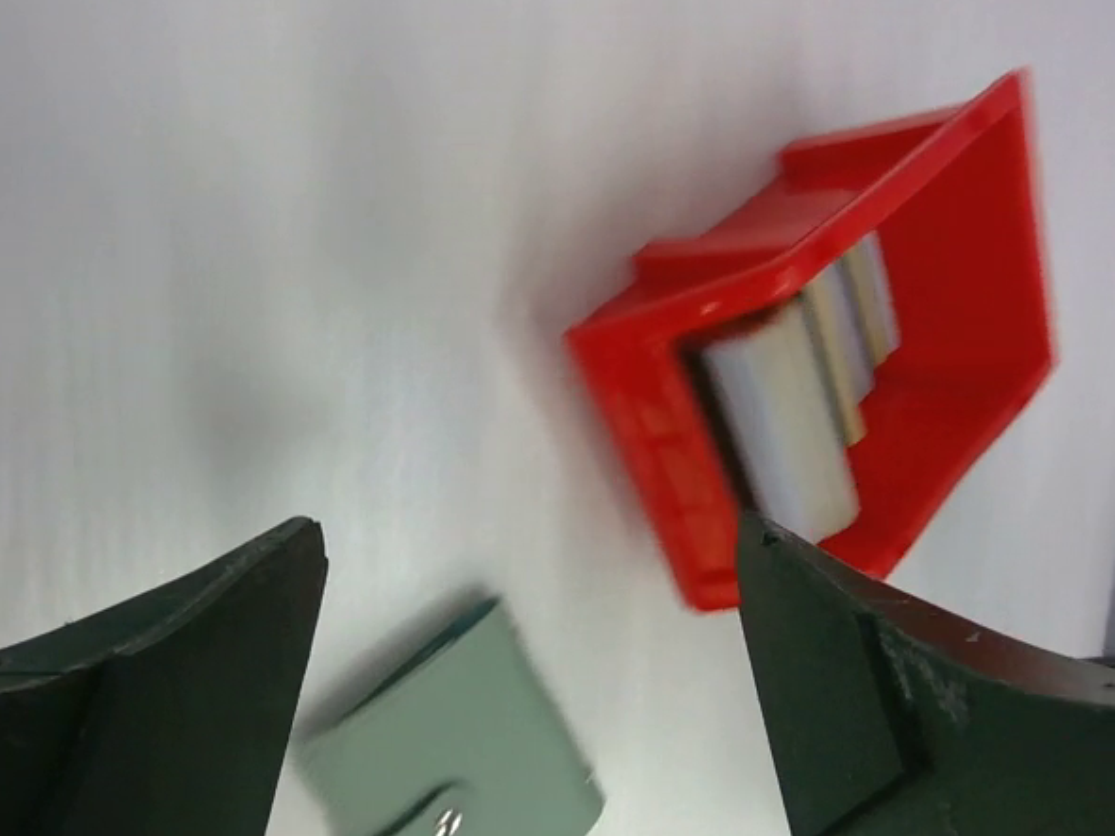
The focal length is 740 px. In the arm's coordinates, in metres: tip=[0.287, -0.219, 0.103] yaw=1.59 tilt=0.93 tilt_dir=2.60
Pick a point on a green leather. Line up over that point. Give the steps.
Green leather: pixel (463, 731)
Going straight down, the gripper lands at: (360, 473)
Gap right in the image ≈ 0.028 m
Gap up in the image ≈ -0.087 m
Image right, in the arm's axes = (cos(yaw), sin(yaw)) = (cos(1.59), sin(1.59)) = (-0.019, 1.000)
Image up, in the arm's axes = (-sin(yaw), cos(yaw)) = (-1.000, -0.019)
Move = gap right × image right + gap up × image up = 0.028 × (-0.019, 1.000) + (-0.087) × (-1.000, -0.019) = (0.086, 0.030) m
New position = tip + move = (0.287, -0.219) + (0.086, 0.030) = (0.373, -0.189) m
Length of the move = √(0.086² + 0.030²) = 0.091 m
Already lined up (within 0.02 m)? 0.091 ≥ 0.02, so no
